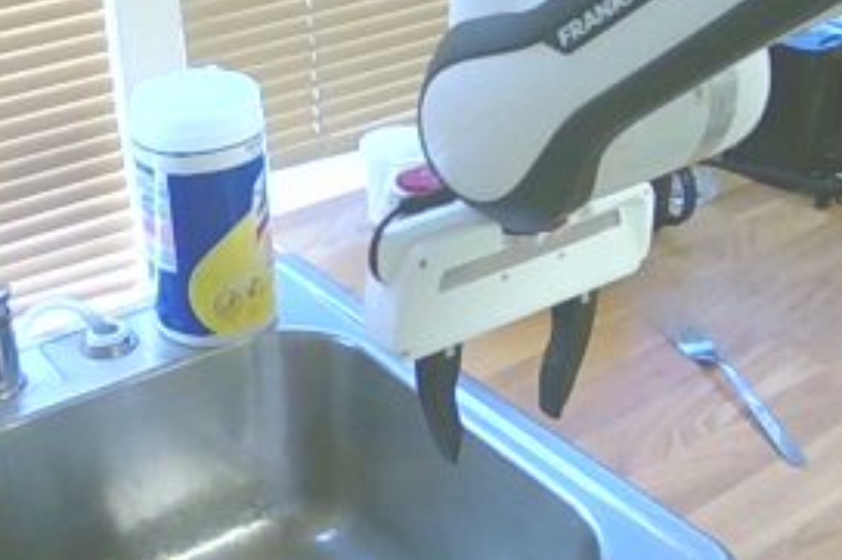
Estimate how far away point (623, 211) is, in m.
0.742
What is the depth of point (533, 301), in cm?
72.9
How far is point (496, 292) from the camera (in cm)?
70.9
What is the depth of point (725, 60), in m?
0.452
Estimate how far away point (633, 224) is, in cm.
75.0
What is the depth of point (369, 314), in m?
0.695
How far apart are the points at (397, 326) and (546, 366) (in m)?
0.165
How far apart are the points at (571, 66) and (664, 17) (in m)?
0.047
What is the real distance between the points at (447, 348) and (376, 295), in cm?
6.3
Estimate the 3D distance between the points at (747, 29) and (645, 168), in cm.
12.8
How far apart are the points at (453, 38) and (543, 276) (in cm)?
22.6
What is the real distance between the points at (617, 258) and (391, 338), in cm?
17.0
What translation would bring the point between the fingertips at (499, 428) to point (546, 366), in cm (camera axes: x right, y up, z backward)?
3.2, 3.8, -0.9
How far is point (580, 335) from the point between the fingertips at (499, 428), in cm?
8.0
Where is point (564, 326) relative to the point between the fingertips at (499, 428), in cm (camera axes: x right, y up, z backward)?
3.8, 6.9, 1.7
